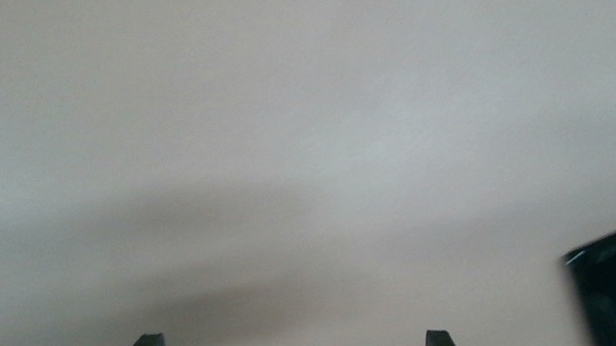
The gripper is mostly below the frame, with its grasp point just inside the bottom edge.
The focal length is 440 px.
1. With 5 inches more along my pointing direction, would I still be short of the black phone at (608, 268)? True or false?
True.
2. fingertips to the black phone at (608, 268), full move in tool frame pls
10.0 inches to the right; 1.5 inches down; 8.3 inches forward.
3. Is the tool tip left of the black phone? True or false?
True.
